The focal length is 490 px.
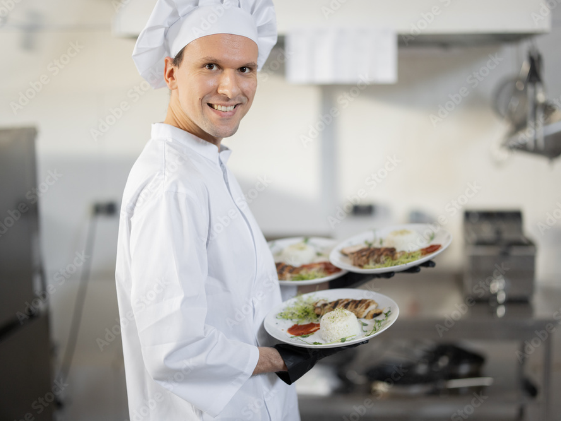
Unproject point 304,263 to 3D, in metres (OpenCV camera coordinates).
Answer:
(0.06, 0.13, 1.21)

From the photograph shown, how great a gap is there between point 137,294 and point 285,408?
1.49ft

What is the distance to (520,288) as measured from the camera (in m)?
1.97

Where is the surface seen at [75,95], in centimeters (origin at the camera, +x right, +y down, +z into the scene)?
(-104, -58, 248)

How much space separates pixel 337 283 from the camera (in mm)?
1207

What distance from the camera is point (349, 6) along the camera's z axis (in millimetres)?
1894

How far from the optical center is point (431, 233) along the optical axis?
1191 millimetres

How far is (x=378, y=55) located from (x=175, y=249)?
4.72ft

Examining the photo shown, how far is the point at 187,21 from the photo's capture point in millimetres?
853

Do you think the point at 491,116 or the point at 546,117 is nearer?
the point at 546,117

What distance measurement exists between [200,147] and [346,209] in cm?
166

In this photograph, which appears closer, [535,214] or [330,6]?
[330,6]

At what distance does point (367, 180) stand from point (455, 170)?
44cm

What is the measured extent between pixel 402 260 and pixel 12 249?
1468mm

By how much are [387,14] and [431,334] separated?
125 cm

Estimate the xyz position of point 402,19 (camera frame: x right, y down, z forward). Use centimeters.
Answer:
(47, -74, 186)

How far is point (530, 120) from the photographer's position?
6.24 ft

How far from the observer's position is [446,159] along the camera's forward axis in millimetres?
2396

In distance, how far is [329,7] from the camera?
1886 mm

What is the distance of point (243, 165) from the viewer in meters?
2.49

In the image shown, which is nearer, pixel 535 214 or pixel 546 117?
pixel 546 117
